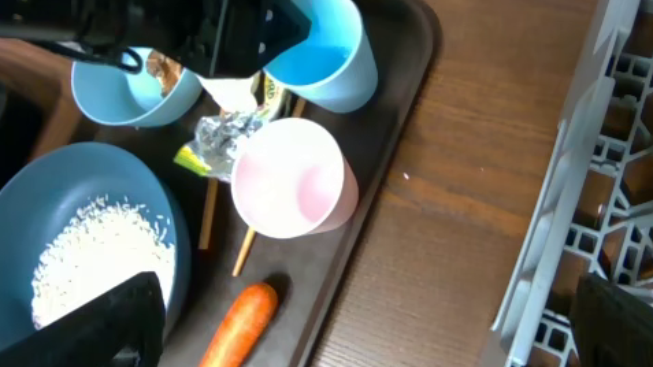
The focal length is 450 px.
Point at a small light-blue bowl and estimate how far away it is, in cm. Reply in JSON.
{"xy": [118, 96], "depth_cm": 42.2}
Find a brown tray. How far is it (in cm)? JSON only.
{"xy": [300, 264], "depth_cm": 35.3}
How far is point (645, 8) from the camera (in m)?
0.338
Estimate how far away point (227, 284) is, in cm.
36.2
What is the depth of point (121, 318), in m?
0.074
